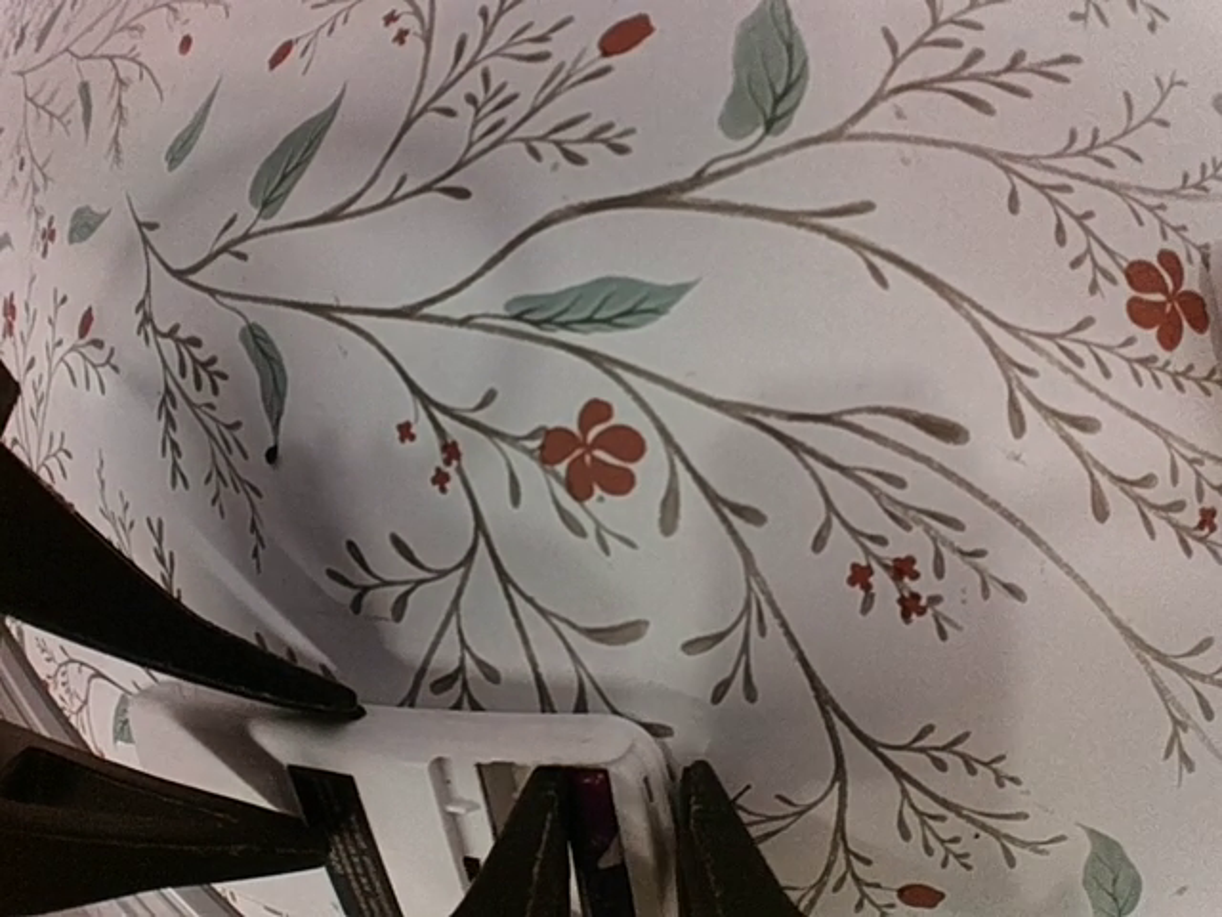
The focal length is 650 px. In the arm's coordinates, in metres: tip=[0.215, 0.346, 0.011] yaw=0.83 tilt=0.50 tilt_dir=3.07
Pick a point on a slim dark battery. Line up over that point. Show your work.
Slim dark battery: at (594, 841)
Where the gripper would land: (622, 788)
Offset right in the picture ≈ -0.002 m
Offset up in the picture ≈ -0.004 m
Picture right, in the arm's axes = (cos(yaw), sin(yaw)) = (cos(0.83), sin(0.83)) = (0.675, 0.738)
Picture up, in the arm's axes = (-sin(yaw), cos(yaw)) = (-0.738, 0.675)
Move = offset right × picture right + offset up × picture up = -0.002 × (0.675, 0.738) + (-0.004) × (-0.738, 0.675) = (0.002, -0.004) m
Target = tip + move = (0.215, 0.346) + (0.002, -0.004) = (0.217, 0.342) m
Length of the move = √(0.002² + (-0.004)²) = 0.004 m
Lined up to begin with (within 0.02 m)? 0.004 < 0.02, so yes
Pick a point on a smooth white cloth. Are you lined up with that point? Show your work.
Smooth white cloth: at (804, 478)
Where the gripper would land: (622, 788)
Offset right in the picture ≈ 0.026 m
Offset up in the picture ≈ 0.049 m
Picture right, in the arm's axes = (cos(yaw), sin(yaw)) = (cos(0.83), sin(0.83)) = (0.675, 0.738)
Picture up, in the arm's axes = (-sin(yaw), cos(yaw)) = (-0.738, 0.675)
Move = offset right × picture right + offset up × picture up = 0.026 × (0.675, 0.738) + 0.049 × (-0.738, 0.675) = (-0.019, 0.052) m
Target = tip + move = (0.215, 0.346) + (-0.019, 0.052) = (0.196, 0.398) m
Length of the move = √((-0.019)² + 0.052²) = 0.055 m
Lined up (within 0.02 m)? 0.055 ≥ 0.02, so no
